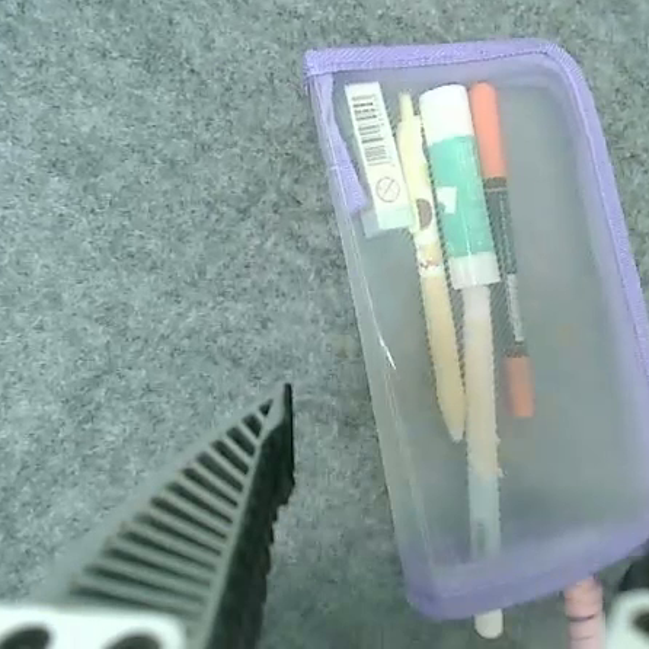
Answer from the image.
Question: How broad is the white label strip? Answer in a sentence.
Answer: The white label strip is roughly 1.5 cm across.

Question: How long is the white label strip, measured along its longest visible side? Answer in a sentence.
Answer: The longest measurement of the white label strip is around 6.1 cm.

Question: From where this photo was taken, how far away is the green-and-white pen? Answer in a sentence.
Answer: In camera coordinates, the green-and-white pen has a depth of 27.4 cm.

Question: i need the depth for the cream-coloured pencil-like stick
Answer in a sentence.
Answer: The cream-coloured pencil-like stick lies at roughly 27.2 cm from the camera.

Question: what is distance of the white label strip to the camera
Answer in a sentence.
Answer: From the lens, the white label strip is about 26.9 cm away.

